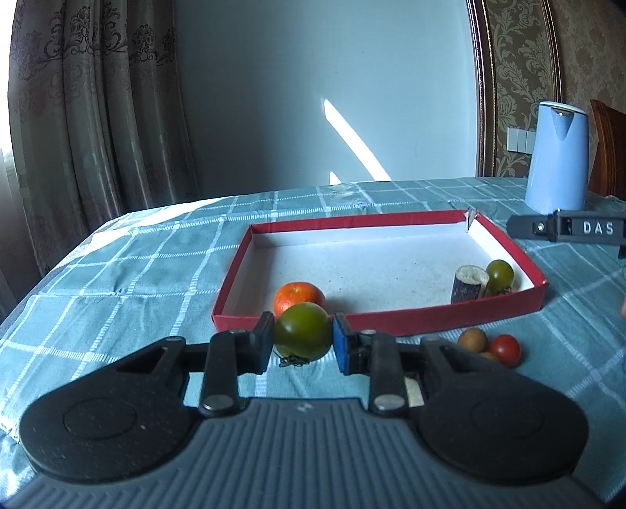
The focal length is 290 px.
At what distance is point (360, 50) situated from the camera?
36.01 inches

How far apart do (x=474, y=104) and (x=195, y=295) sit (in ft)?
3.595

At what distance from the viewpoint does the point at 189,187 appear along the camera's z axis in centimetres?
127.0

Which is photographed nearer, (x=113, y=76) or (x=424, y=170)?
(x=113, y=76)

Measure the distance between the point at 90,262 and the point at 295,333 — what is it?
44.9cm

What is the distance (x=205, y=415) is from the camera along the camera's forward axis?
56mm

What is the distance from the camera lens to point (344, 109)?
1.038m

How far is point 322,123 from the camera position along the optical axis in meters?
1.081

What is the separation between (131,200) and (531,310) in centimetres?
109.7

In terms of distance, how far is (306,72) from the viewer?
99.7 centimetres

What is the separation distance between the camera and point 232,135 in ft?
3.835

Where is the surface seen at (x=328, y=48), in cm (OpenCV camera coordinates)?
(9.5, -77.2, 93.6)

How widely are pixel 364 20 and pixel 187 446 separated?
4.085ft

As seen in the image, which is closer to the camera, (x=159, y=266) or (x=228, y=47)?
(x=159, y=266)

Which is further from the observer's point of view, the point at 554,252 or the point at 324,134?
the point at 324,134

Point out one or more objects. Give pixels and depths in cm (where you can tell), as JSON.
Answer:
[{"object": "red tray", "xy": [430, 319], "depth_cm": 21.4}, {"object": "brown round fruit", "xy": [472, 339], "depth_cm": 18.6}, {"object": "blue kettle", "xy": [558, 157]}, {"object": "red tomato", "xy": [505, 349], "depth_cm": 17.1}, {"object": "green tomato", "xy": [303, 331], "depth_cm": 13.4}]

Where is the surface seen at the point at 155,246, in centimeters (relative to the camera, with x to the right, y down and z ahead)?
(-24.0, -0.2, 42.8)

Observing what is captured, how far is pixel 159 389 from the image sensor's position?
6.0cm
